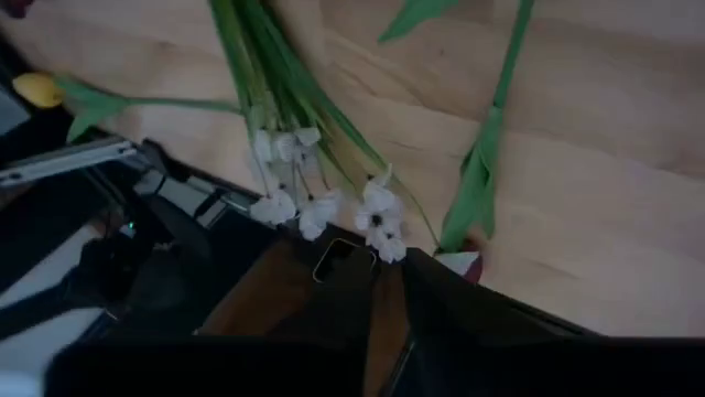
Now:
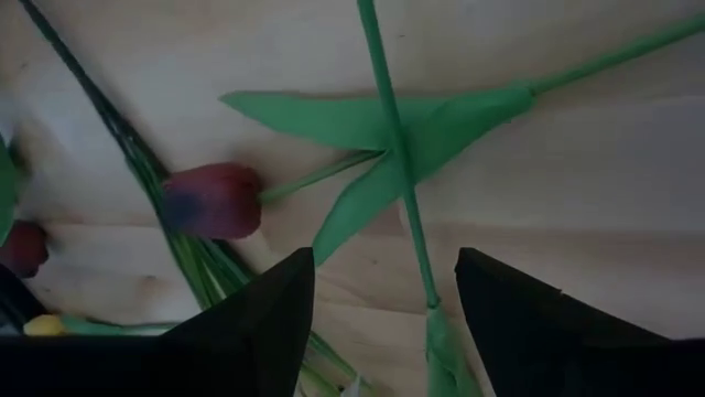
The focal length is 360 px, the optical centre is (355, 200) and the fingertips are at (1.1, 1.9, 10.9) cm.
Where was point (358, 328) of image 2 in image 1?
[399, 126]
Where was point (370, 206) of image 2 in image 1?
out of view
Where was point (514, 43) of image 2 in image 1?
out of view
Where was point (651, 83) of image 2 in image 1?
out of view
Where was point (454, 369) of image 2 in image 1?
[490, 168]
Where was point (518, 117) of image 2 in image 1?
out of view
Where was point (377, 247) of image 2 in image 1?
[452, 35]
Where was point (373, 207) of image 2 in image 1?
out of view
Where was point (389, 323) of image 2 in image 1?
[434, 125]
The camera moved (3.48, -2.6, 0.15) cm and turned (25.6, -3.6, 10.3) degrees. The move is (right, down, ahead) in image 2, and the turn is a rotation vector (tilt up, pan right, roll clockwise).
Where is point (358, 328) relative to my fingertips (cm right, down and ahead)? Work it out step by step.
Same point in image 1: (399, 126)
Lens distortion: small
With the camera's turn undone = (399, 126) rotated by (-25.6, 3.6, -10.3) degrees = (423, 280)
Parallax in x = 423 - 358 = 65 px
Pixels from centre = 423 - 355 = 68 px
Depth = (focal length * move right - pixels from centre * move ahead) / parallax = (360 * 3.48 - 68 * 0.15) / 65 = (1252.8 - 10.2) / 65 = 1242.6 / 65 = 19.1 cm
Right of the camera = (x - centre x) * depth / focal length = (358 - 355) * 19.1 / 360 = 0.2 cm
Down from the camera = (y - centre y) * depth / focal length = (328 - 200) * 19.1 / 360 = 6.8 cm
From the fingertips = (right, down, depth) - fingertips = (0.2, 6.8, 19.1) - (1.1, 1.9, 10.9) = (-0.9, 4.9, 8.2) cm
Would closing now pinch that exact spot? no
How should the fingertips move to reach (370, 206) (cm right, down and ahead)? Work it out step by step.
Same point in image 1: out of view, so can't triangulate
Depth: about 14.0 cm
Right of the camera = (x - centre x) * depth / focal length = (370 - 355) * 14.0 / 360 = 0.6 cm
Down from the camera = (y - centre y) * depth / focal length = (206 - 200) * 14.0 / 360 = 0.2 cm
From the fingertips = (right, down, depth) - fingertips = (0.6, 0.2, 14.0) - (1.1, 1.9, 10.9) = (-0.5, -1.7, 3.1) cm
Would closing now pinch that exact spot? no
